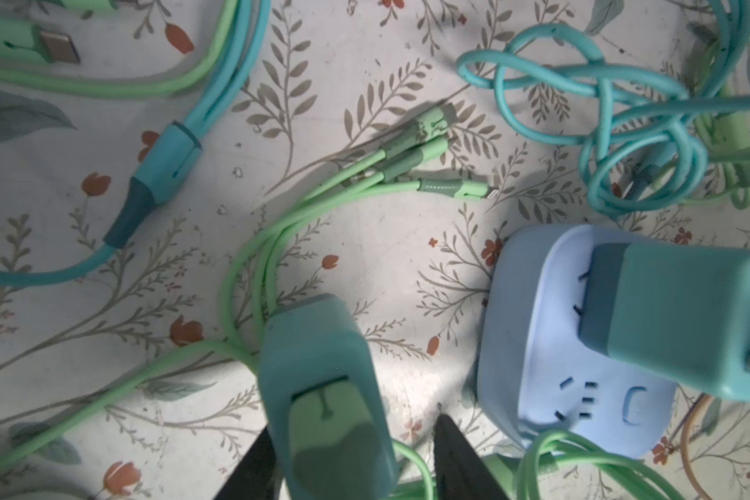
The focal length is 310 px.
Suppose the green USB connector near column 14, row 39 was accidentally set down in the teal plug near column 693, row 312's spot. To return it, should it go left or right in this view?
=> left
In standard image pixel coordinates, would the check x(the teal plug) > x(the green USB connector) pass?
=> yes
